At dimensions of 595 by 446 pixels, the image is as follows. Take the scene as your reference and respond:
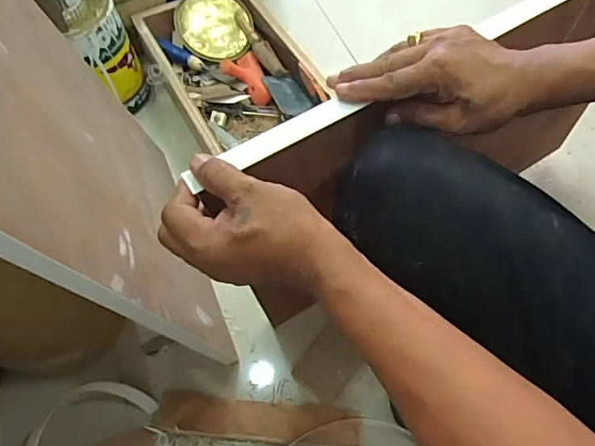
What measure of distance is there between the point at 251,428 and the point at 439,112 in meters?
0.51

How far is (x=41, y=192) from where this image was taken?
42.9cm

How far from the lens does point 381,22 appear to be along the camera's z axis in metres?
1.22

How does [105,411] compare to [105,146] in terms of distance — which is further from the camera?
[105,411]

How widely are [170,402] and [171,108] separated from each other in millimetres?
604

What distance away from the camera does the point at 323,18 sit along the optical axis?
47.94 inches

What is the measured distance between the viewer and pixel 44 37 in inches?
25.32

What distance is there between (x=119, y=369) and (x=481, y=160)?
63.5 cm

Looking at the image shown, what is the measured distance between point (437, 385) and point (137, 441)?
51.6cm

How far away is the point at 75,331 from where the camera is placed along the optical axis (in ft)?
2.45

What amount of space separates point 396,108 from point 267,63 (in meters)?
0.61

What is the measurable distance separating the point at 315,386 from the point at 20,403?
0.42 m

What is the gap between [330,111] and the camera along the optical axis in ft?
1.34

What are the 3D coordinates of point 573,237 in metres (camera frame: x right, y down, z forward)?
(0.202, 0.011, 0.335)

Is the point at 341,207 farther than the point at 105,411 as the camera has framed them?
No

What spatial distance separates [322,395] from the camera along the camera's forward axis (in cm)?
70.4

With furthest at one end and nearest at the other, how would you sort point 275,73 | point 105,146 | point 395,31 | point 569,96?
point 395,31 → point 275,73 → point 105,146 → point 569,96

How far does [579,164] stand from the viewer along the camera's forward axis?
0.87 metres

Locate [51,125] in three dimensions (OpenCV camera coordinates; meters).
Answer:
(-0.243, -0.098, 0.523)

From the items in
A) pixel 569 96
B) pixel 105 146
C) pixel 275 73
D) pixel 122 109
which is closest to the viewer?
pixel 569 96

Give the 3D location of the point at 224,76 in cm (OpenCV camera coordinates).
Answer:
(-13.6, -28.1, 95.0)

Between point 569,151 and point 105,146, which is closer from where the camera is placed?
point 105,146

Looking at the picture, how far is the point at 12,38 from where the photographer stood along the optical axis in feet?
1.73
